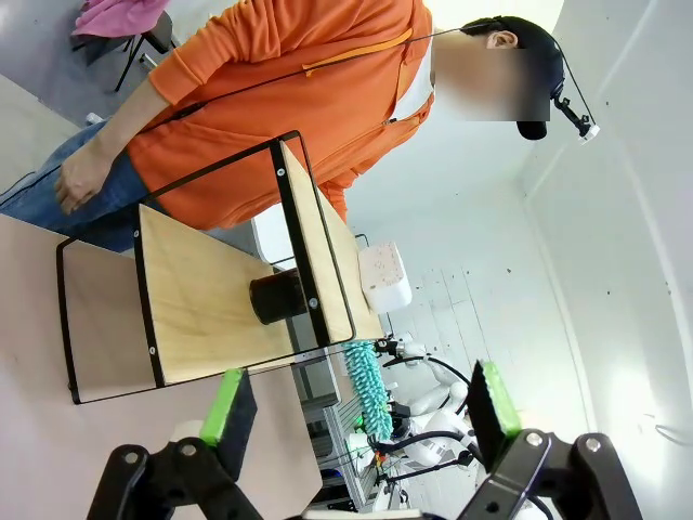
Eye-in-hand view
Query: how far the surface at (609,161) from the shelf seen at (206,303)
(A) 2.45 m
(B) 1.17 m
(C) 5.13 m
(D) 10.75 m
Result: (A) 2.45 m
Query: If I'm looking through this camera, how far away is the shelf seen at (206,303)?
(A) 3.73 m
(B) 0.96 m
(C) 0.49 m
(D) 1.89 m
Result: (C) 0.49 m
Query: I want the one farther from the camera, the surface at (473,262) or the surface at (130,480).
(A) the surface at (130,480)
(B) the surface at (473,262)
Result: (B) the surface at (473,262)
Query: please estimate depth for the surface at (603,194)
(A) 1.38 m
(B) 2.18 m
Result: (B) 2.18 m
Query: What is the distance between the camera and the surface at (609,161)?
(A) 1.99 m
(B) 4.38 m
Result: (A) 1.99 m
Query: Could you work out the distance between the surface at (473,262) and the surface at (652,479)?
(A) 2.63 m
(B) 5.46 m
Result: (A) 2.63 m
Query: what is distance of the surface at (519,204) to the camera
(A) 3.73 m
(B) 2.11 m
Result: (A) 3.73 m
